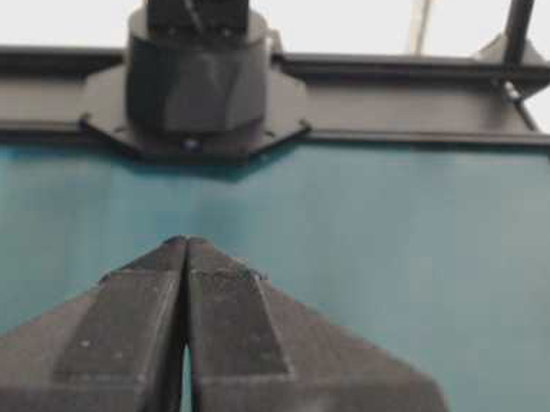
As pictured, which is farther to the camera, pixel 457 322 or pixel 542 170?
pixel 542 170

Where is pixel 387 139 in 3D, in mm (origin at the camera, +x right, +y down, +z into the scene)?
(100, -59, 826)

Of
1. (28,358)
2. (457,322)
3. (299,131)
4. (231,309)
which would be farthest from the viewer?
(299,131)

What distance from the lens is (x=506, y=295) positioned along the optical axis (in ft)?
2.087

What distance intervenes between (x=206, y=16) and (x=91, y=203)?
176mm

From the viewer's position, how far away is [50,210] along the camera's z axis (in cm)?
70.0

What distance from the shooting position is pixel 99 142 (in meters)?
0.792

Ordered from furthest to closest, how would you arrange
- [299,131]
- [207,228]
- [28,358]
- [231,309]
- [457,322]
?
[299,131] > [207,228] > [457,322] > [231,309] > [28,358]

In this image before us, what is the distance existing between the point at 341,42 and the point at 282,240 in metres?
1.193

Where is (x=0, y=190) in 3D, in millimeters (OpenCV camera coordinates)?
(-221, -13, 723)

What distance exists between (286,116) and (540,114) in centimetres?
36.6

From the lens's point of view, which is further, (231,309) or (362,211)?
(362,211)

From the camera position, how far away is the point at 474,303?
62.5 cm

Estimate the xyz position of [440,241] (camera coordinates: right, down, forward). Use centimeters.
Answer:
(12.3, 2.7, 69.2)

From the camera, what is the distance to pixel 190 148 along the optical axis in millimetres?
765

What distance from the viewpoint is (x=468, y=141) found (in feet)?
2.712

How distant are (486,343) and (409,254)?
106 mm

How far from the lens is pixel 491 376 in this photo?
56.1 cm

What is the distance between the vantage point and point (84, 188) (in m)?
0.732

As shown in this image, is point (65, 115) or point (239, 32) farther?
point (65, 115)

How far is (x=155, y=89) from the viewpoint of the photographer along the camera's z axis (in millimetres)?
756

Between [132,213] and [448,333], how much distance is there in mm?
257

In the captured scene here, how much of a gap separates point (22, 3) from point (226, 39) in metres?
1.079
